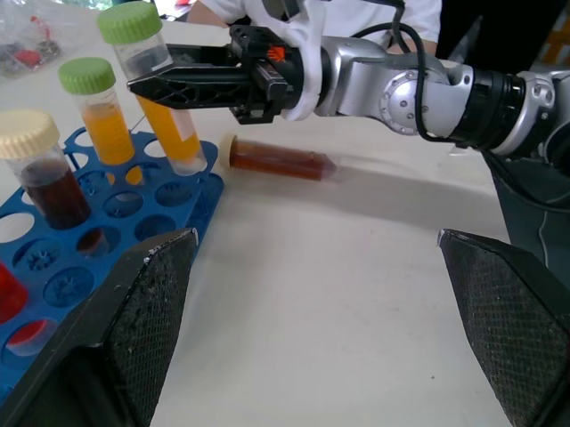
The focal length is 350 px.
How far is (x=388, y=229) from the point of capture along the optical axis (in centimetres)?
31.4

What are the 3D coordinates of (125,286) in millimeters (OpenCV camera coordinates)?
(-29, 13, 65)

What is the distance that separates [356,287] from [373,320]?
0.028 metres

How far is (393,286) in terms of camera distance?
0.897 feet

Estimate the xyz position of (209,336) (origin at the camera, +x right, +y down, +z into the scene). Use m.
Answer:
(-0.050, 0.082, 0.236)

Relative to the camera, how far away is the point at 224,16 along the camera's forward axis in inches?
35.83

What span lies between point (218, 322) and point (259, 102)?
155 millimetres

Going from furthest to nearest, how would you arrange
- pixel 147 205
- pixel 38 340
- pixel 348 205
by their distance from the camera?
pixel 348 205
pixel 147 205
pixel 38 340

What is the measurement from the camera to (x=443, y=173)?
0.378 meters

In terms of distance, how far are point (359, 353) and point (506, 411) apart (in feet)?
0.567

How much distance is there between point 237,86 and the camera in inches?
8.96

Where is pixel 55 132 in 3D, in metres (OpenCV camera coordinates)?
(-0.133, -0.048, 0.202)

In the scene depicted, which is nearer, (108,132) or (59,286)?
(59,286)

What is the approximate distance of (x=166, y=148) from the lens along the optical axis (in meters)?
0.264

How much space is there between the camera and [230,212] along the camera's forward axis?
31.6 cm

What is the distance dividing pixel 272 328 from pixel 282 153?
0.558ft

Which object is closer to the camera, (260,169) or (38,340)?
(38,340)

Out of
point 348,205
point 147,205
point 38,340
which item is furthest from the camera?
point 348,205

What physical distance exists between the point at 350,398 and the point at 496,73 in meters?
0.259

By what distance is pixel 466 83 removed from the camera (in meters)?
0.261

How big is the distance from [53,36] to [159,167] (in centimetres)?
39.9

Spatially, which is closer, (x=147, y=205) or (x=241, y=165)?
(x=147, y=205)

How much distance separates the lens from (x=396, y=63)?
26.0 cm
